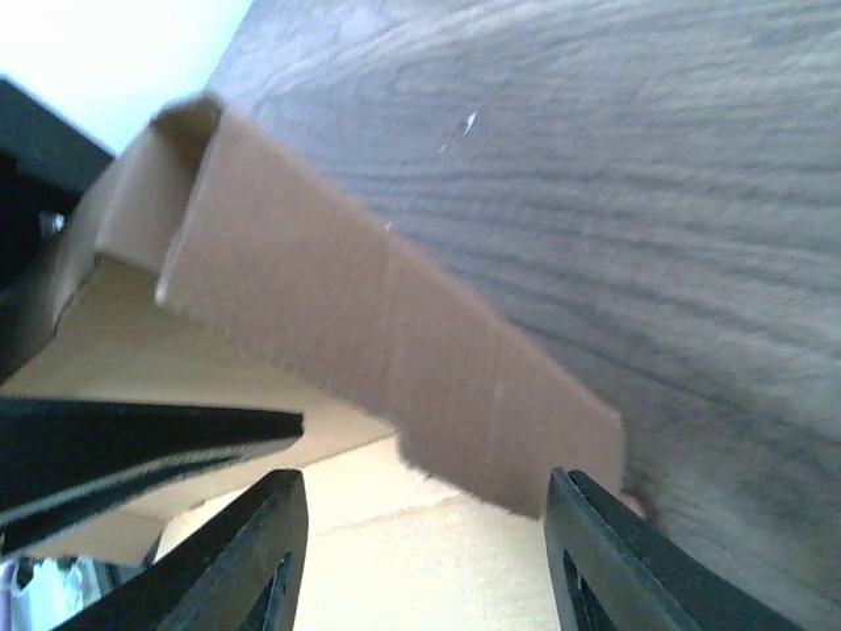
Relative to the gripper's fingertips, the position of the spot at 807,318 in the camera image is higher.
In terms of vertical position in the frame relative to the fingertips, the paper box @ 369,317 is further up.
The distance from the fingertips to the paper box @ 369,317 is 0.04 meters.
